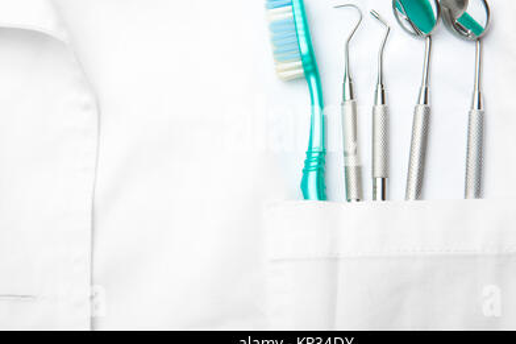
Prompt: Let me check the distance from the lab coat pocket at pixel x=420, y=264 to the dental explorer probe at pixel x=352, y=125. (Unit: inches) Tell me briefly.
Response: About 2.4 inches.

